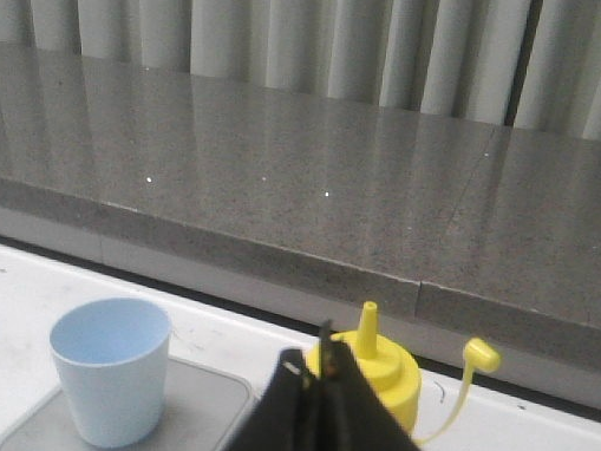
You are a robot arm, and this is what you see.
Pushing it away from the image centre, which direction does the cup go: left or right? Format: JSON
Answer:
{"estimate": "left"}
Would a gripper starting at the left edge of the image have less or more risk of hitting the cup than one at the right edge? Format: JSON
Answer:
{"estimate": "more"}
